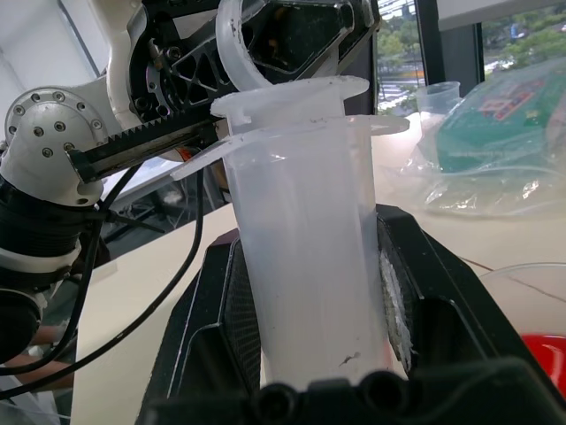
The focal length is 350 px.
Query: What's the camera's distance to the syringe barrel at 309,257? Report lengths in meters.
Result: The camera is 0.076 meters from the syringe barrel at 309,257.
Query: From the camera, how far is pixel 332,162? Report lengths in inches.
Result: 2.9 inches, roughly.
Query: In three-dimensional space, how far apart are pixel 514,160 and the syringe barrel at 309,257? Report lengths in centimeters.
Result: ~42.2 centimeters
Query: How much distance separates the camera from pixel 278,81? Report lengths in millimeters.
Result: It's about 91 millimeters away.
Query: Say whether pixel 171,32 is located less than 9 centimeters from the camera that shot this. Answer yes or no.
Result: no
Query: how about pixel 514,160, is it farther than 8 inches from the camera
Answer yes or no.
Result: yes
